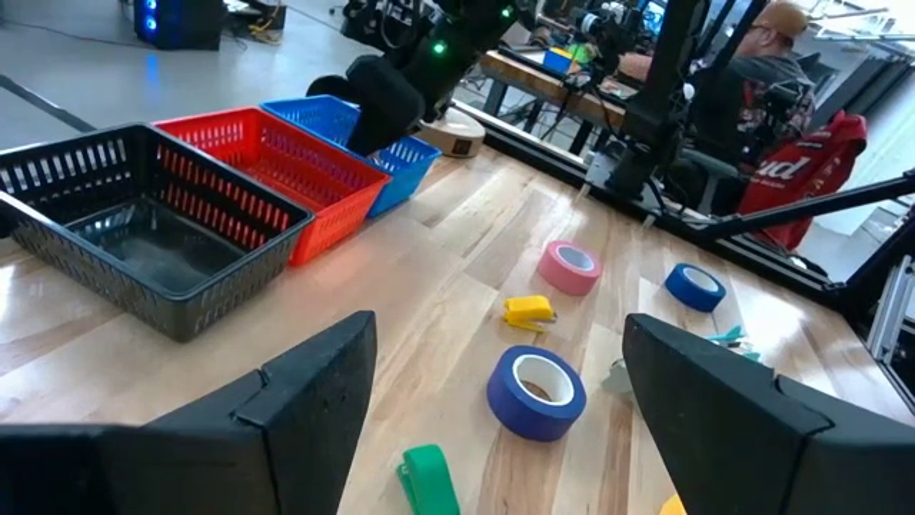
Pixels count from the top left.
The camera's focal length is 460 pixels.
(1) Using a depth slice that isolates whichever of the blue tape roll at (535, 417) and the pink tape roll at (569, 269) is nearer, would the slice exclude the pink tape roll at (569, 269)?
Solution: yes
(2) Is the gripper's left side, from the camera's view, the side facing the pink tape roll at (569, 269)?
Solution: no
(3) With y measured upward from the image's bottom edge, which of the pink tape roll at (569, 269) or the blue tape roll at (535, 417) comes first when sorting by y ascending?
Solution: the blue tape roll
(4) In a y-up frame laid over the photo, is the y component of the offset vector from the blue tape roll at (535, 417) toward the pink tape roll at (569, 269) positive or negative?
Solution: positive
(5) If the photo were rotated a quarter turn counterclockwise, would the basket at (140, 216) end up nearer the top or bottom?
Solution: bottom
